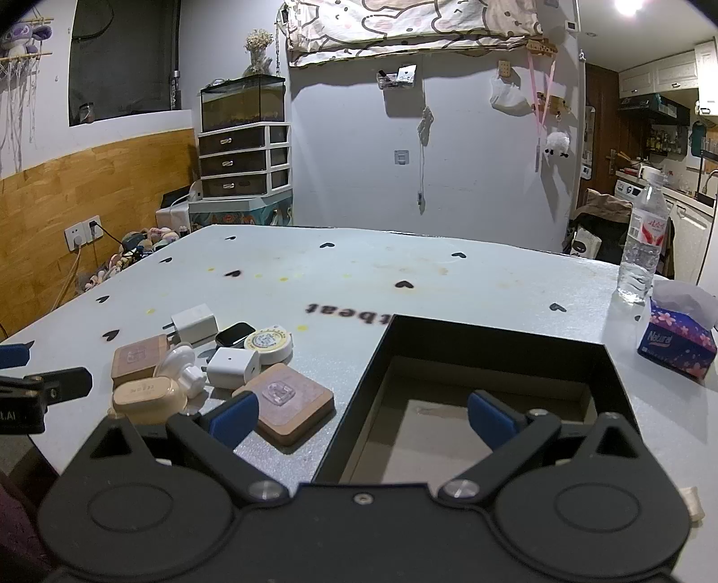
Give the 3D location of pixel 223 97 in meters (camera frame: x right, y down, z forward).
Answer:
(-0.549, -0.823, 1.010)

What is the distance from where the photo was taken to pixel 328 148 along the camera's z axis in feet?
3.932

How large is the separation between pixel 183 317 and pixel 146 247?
0.891 meters

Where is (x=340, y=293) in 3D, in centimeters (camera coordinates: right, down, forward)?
(-3.6, -2.5, 46.7)

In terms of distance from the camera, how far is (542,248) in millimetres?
1127

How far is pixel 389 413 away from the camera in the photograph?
27.1 centimetres

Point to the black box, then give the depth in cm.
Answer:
[493,340], 26.5 cm

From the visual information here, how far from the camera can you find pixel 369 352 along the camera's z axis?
349 mm

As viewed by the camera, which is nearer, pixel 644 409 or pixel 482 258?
pixel 644 409

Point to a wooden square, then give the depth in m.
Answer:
(287, 401), 0.266 m

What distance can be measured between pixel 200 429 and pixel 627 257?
60.8cm

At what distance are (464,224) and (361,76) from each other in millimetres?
687

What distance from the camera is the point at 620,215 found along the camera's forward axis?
88.2 centimetres

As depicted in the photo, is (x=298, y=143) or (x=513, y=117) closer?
(x=513, y=117)

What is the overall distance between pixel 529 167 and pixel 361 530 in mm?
1247

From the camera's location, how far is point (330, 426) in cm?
26.3

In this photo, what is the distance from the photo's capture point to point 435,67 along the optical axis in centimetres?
92.8

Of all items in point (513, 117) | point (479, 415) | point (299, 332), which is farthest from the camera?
point (513, 117)

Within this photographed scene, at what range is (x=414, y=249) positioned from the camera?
0.621 meters
